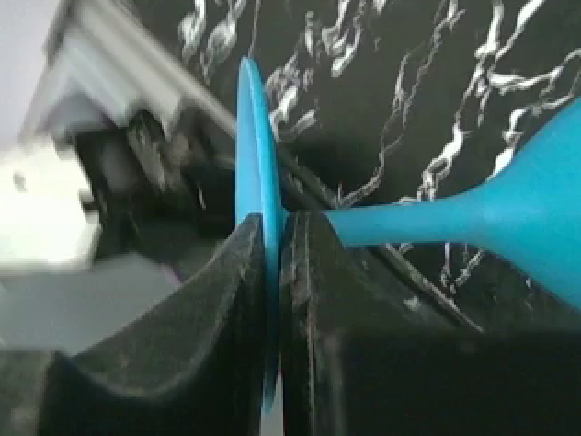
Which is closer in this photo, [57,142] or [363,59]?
[57,142]

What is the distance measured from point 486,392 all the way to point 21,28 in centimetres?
74.5

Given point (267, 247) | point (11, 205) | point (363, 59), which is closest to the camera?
point (267, 247)

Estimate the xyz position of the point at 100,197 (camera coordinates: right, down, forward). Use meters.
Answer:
(-0.110, -0.012, 0.424)

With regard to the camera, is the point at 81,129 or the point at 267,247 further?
the point at 81,129

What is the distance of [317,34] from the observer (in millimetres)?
498

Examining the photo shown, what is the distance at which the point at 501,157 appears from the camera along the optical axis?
0.409 metres

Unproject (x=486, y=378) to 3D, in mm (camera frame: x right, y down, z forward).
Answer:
(9, 7, 33)

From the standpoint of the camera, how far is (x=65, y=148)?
0.437 m

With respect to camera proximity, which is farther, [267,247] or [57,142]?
[57,142]

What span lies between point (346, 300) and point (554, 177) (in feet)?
0.281

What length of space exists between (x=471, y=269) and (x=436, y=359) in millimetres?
405

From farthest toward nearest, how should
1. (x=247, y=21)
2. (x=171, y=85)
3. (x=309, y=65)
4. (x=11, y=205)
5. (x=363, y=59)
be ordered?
1. (x=171, y=85)
2. (x=247, y=21)
3. (x=309, y=65)
4. (x=363, y=59)
5. (x=11, y=205)

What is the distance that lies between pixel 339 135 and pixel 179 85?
177 millimetres

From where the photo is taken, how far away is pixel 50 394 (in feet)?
0.132

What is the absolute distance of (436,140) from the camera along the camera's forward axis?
0.437m

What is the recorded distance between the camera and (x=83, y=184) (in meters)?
0.425

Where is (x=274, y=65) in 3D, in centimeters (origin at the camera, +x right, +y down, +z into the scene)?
(-1.1, -11.3, 52.7)

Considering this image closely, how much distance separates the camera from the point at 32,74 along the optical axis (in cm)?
74.0

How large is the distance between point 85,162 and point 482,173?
235mm

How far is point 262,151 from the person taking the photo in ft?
0.485

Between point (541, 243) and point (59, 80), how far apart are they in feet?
2.159

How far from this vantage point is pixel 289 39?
0.516 metres
